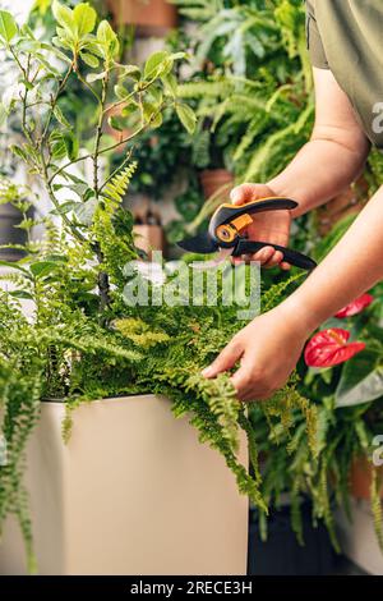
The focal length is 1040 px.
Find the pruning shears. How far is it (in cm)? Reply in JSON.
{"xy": [234, 237], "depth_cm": 142.6}
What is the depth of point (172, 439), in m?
1.273
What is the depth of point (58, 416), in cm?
123.5
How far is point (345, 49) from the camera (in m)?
1.485
